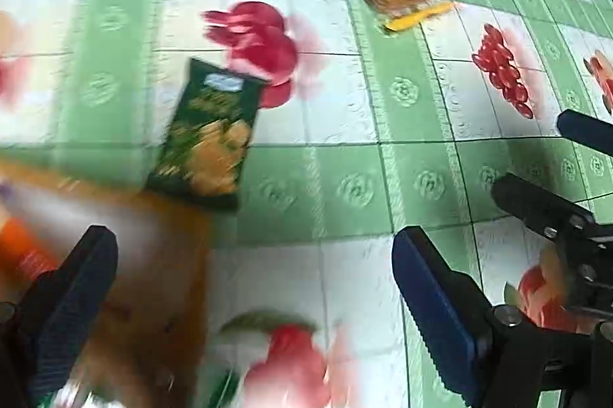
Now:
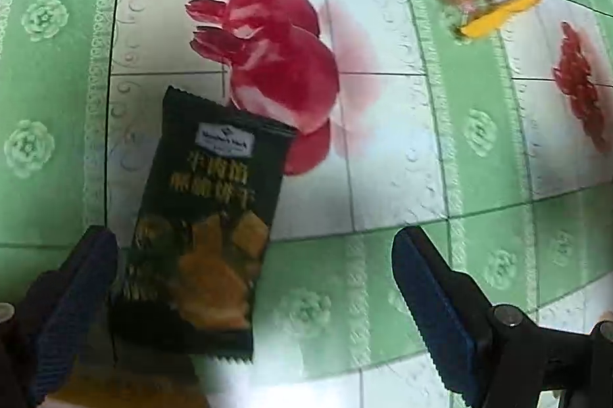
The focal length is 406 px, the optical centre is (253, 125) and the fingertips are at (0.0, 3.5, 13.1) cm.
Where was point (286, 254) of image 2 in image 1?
[262, 154]
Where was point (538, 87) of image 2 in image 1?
[457, 66]
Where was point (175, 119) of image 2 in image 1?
[193, 73]
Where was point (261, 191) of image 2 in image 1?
[245, 111]
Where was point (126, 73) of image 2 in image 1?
[165, 50]
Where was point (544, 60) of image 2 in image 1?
[464, 48]
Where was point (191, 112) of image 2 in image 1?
[204, 70]
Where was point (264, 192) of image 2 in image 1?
[247, 112]
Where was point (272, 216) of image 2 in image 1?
[252, 129]
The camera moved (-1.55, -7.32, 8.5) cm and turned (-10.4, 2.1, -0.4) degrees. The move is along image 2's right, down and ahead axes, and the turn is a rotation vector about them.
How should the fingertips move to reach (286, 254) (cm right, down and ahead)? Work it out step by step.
In image 1: (262, 154)
Lens distortion: small
With the camera's turn undone = (262, 154) rotated by (10.4, -2.1, 0.4) degrees = (247, 80)
Parallax in y = 80 - 254 = -174 px
Pixels from centre = 80 - 125 = -45 px
Depth = (focal length × move down - pixels from centre × move ahead) / parallax = (406 × (-7.32) - (-45) × 8.5) / (-174) = (-2971.92 - (-382.5)) / (-174) = -2589.42 / (-174) = 14.9 cm
Right of the camera ≈ 1.3 cm
Down from the camera ≈ 4.9 cm
From the fingertips = (right, down, depth) - fingertips = (1.3, 4.9, 14.9) - (0.0, 3.5, 13.1) = (1.3, 1.4, 1.8) cm
Would closing now pinch that exact spot? no
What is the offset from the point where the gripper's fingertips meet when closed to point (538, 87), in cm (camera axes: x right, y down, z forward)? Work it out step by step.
In image 1: (457, 66)
Lens distortion: noticeable, but triangulation still works here
With the camera's turn undone = (457, 66) rotated by (10.4, -2.1, 0.4) degrees = (448, -9)
Parallax in y = -9 - 87 = -96 px
Pixels from centre = -9 - 125 = -134 px
Depth = (focal length × move down - pixels from centre × move ahead) / parallax = (406 × (-7.32) - (-134) × 8.5) / (-96) = (-2971.92 - (-1139)) / (-96) = -1832.92 / (-96) = 19.1 cm
Right of the camera ≈ 16.5 cm
Down from the camera ≈ -2.2 cm
From the fingertips = (right, down, depth) - fingertips = (16.5, -2.2, 19.1) - (0.0, 3.5, 13.1) = (16.5, -5.7, 6.0) cm
Would closing now pinch that exact spot? no
